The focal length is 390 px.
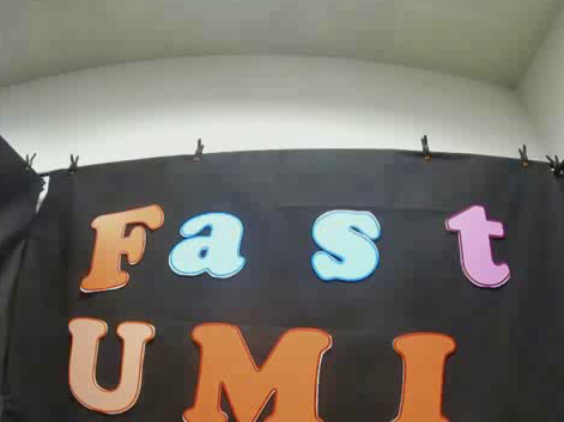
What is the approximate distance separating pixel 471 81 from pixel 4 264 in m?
3.007

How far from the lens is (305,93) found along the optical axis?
2272 mm

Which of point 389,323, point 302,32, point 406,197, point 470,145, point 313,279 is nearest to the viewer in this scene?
point 389,323

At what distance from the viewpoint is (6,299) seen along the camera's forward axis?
3.809ft

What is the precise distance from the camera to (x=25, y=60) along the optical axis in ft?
7.878

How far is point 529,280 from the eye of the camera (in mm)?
977

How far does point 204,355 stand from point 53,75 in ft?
9.528

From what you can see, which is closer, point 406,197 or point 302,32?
point 406,197

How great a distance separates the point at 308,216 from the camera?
47.28 inches

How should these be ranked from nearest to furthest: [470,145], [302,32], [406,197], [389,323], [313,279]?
[389,323]
[313,279]
[406,197]
[470,145]
[302,32]

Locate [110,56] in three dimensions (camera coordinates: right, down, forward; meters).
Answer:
(-1.216, -1.390, 2.524)

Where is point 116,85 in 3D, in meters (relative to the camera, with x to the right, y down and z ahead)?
(-1.099, -1.052, 2.431)

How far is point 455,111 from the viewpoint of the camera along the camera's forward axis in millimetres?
2246

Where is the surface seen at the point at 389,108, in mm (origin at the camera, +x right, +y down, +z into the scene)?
(628, -726, 2219)

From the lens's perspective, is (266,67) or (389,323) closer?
(389,323)

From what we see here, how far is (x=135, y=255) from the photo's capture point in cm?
121.8

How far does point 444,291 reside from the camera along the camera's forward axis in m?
0.992

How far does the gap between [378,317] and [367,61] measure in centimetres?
223.7

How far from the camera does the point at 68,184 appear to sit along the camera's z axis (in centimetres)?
152.6

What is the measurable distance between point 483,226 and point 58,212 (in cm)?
156.5

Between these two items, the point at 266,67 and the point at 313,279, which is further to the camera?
the point at 266,67

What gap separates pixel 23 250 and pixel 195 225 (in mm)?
767

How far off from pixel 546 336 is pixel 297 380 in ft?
2.342
